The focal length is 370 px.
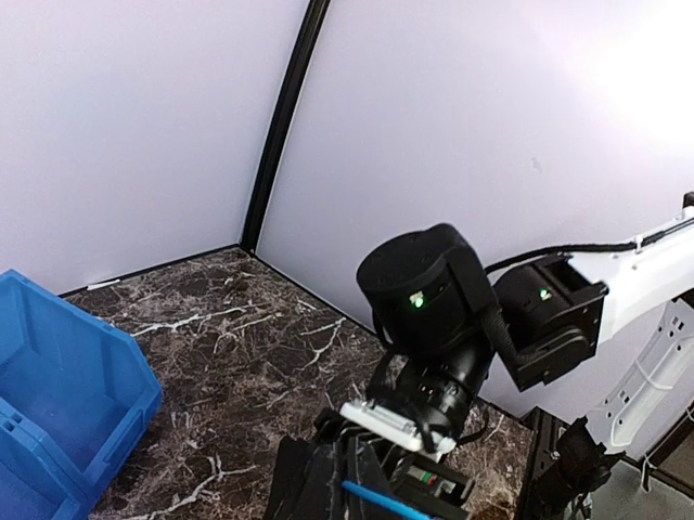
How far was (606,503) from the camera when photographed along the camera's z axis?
1.331 ft

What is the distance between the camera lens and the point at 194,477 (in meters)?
0.329

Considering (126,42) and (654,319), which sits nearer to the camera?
(126,42)

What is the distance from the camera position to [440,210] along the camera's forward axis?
2.085ft

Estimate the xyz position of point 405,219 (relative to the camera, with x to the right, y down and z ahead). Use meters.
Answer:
(0.124, -0.078, 0.678)

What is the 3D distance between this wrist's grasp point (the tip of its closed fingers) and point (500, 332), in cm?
15.0

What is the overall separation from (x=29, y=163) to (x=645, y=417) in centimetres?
82.6

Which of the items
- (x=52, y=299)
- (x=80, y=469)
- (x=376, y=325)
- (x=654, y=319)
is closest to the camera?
(x=376, y=325)

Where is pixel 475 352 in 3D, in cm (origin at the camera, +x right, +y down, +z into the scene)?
(8.9, 5.9, 22.4)

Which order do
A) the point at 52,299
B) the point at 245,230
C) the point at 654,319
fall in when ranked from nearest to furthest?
the point at 52,299, the point at 654,319, the point at 245,230

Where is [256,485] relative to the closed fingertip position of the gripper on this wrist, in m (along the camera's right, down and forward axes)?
(-0.091, 0.189, 0.254)

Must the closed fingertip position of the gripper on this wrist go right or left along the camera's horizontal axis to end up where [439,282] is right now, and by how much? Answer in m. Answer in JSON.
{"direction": "right", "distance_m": 0.053}

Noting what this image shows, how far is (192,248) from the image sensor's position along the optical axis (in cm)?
74.3

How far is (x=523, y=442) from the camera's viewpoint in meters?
0.515

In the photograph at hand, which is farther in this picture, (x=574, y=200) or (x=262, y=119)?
(x=262, y=119)

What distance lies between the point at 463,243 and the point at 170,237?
2.022 feet

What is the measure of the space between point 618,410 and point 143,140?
2.486 ft

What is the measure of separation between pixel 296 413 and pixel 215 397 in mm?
108

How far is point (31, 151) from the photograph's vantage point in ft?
1.193

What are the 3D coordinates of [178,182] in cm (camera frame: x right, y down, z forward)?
(-29.0, -14.4, 62.4)

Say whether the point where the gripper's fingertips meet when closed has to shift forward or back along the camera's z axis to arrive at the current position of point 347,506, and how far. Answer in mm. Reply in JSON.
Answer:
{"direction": "back", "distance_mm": 27}

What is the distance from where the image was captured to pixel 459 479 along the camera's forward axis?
6.78 inches

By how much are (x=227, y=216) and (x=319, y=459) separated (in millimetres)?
760

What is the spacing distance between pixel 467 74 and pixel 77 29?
59.8cm

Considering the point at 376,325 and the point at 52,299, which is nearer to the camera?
the point at 376,325

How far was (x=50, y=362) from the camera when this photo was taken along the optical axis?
0.365 m

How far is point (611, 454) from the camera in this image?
31.6 centimetres
